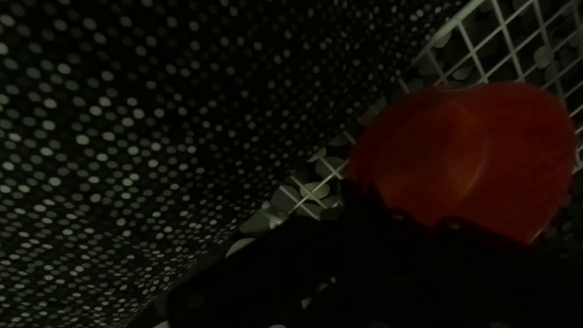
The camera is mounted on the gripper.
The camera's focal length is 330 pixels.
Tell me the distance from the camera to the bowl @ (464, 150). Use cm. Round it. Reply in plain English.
The camera sees the bowl @ (464, 150) at a depth of 21cm.
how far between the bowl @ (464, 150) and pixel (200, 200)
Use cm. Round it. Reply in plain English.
Measured in 3D, the distance from the bowl @ (464, 150) to pixel (200, 200) is 17cm.
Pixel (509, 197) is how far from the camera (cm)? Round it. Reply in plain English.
The distance between the camera and pixel (509, 197) comes out to 21cm.
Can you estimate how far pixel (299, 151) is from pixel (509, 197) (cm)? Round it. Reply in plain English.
Between pixel (509, 197) and pixel (299, 151), the distance is 13cm.
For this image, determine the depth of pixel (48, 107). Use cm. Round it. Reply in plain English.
From the viewpoint of this photo, pixel (48, 107) is 15cm away.
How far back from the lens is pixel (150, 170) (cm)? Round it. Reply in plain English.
Seen from the camera, pixel (150, 170) lies at a depth of 18cm.
